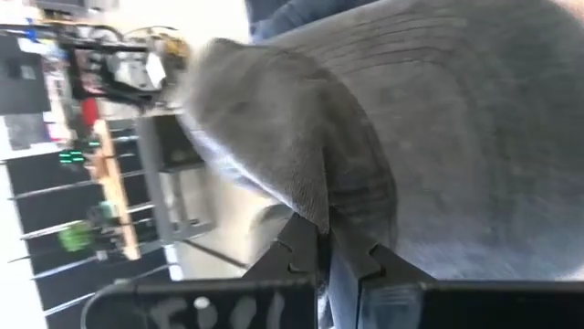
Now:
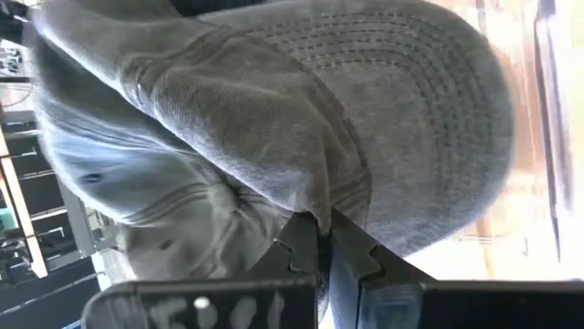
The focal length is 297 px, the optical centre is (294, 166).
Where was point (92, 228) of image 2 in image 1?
[171, 221]
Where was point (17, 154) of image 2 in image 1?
[118, 155]
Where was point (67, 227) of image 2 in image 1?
[152, 219]
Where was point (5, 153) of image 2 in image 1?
[111, 154]
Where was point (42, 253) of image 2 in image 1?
[134, 239]
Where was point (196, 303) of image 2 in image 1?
on the gripper
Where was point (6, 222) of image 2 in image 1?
[108, 211]
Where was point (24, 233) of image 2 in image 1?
[121, 222]
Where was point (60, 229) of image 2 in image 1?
[146, 221]
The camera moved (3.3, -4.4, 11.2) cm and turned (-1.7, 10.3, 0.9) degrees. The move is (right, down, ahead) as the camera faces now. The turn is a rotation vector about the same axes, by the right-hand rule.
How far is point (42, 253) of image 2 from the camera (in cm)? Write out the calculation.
In image 1: (134, 239)
Lens distortion: small
Corrected for the turn = (134, 239) rotated by (1.7, -10.3, -0.9) degrees = (60, 241)
Shift in x = 60 - 42 = 18 px
Pixels from centre = 60 - 294 = -234 px
Depth = (focal length * move right - pixels from centre * move ahead) / shift = (297 * 3.3 - (-234) * 11.2) / 18 = (980.1 - (-2620.8)) / 18 = 3600.9 / 18 = 200.1 cm
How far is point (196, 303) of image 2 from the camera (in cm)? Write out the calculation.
In image 1: it moves with the camera, so can't triangulate
Estimated depth ~ 3.6 cm
